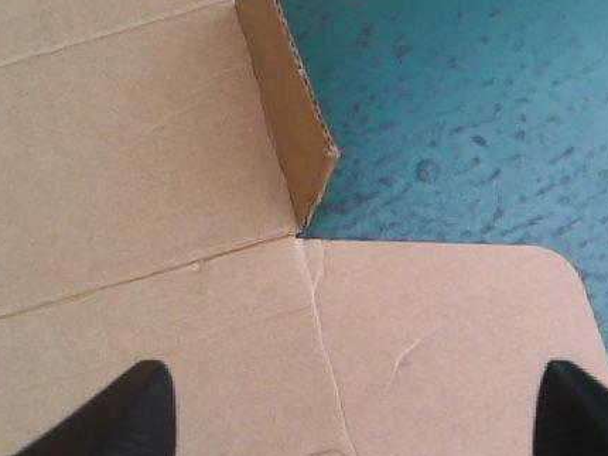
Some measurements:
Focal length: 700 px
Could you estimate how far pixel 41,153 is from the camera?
approximately 11.1 in
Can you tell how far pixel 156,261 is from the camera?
approximately 10.7 in
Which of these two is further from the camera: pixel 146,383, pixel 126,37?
pixel 126,37
